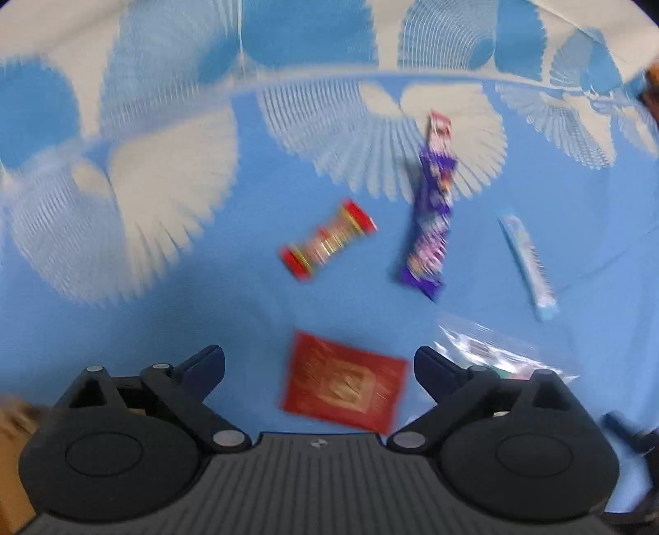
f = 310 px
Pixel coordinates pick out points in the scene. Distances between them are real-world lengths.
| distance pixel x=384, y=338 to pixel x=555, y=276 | 17.5 centimeters |
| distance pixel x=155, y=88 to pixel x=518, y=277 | 35.2 centimeters |
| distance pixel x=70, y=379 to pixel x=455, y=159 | 38.4 centimeters |
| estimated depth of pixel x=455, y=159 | 22.6 centimeters |
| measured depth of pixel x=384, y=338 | 20.6 centimeters |
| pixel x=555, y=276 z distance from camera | 22.1 centimeters |
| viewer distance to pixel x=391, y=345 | 20.5 centimeters |
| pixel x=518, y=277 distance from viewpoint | 22.2 centimeters |
